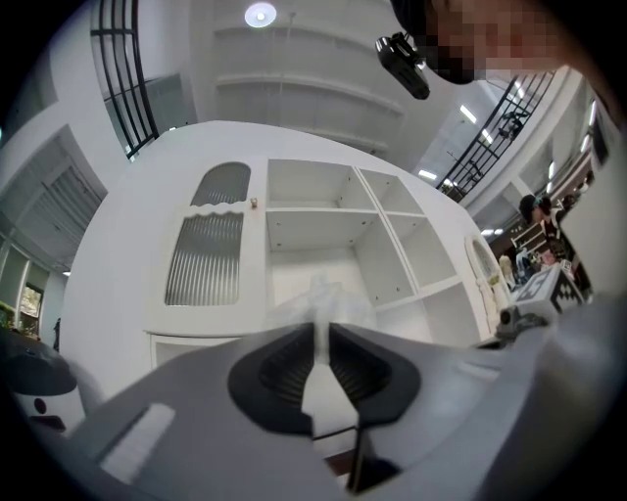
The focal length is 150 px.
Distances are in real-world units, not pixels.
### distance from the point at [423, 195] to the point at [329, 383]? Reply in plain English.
Roughly 1.688 metres in a straight line.

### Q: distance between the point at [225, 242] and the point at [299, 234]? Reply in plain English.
Roughly 0.270 metres in a straight line.

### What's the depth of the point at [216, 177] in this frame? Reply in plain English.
Somewhere near 0.439 metres.

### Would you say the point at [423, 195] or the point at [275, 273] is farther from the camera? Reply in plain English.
It's the point at [423, 195].

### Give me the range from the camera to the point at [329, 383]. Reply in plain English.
Roughly 0.406 metres.

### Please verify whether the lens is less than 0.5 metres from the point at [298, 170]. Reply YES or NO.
NO.

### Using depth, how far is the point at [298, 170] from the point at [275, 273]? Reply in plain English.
Around 0.476 metres.

